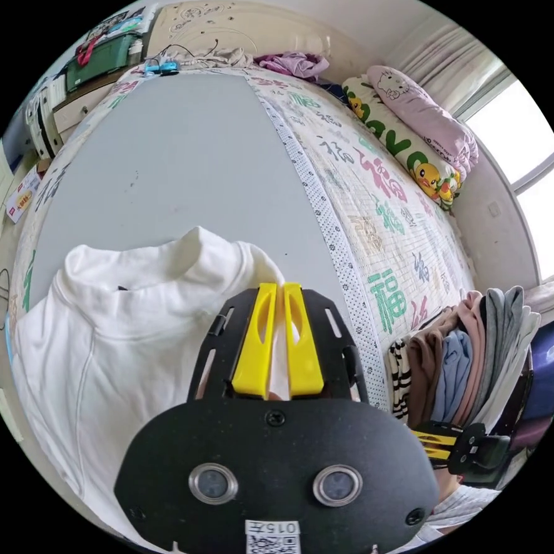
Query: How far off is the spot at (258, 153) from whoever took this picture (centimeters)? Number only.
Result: 28.1
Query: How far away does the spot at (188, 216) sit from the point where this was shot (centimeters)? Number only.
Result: 19.8
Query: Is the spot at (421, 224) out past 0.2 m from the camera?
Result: Yes.
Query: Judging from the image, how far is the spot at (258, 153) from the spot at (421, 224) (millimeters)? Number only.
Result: 567
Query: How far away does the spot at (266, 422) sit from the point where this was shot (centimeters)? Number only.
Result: 4.4
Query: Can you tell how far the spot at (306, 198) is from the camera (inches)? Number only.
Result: 11.0
